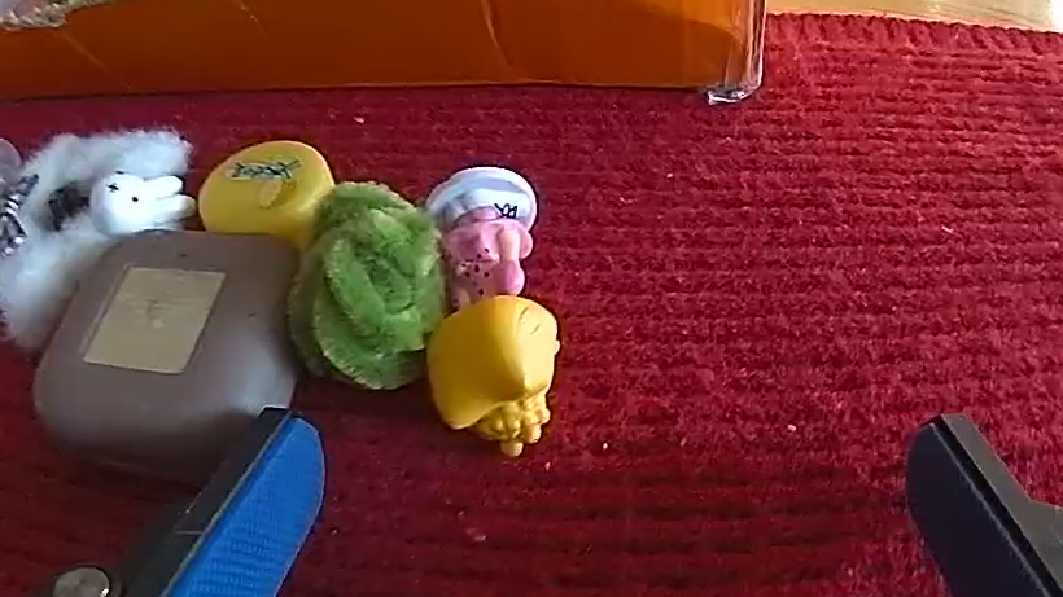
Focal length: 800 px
The real width of the yellow toy at pixel 497,349 is roughly 1.8 cm.
The distance separating the green fuzzy ball at pixel 367,290 and the yellow toy at pixel 497,349 is roughly 2.1 cm.
The green fuzzy ball at pixel 367,290 is at a depth of 11.2 cm.
From where the picture was taken, the yellow toy at pixel 497,349 is about 11.2 cm away.
